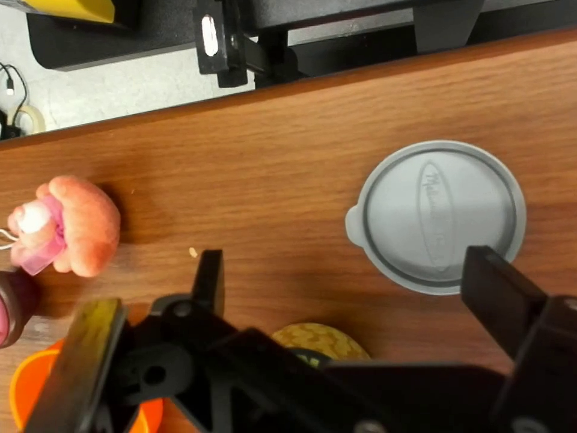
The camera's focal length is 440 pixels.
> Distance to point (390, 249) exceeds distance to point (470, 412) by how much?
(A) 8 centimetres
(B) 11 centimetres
(B) 11 centimetres
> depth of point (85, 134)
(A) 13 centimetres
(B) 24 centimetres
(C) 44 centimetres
(B) 24 centimetres
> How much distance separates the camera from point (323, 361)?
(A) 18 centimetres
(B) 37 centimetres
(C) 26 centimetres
(A) 18 centimetres
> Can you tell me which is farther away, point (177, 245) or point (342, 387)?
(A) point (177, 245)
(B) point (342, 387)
(A) point (177, 245)
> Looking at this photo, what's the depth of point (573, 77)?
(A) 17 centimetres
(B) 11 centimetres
(A) 17 centimetres
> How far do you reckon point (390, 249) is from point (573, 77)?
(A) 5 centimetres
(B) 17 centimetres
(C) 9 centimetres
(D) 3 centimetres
(C) 9 centimetres
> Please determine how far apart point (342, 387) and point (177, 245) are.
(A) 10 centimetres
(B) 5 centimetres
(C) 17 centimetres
(C) 17 centimetres
